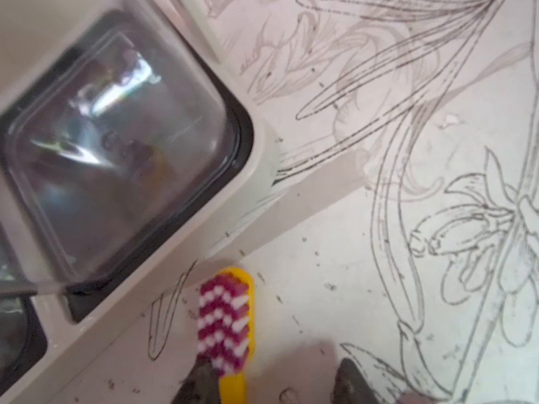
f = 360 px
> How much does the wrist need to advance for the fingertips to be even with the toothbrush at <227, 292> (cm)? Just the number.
1.5
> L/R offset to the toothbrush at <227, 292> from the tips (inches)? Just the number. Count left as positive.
0.6
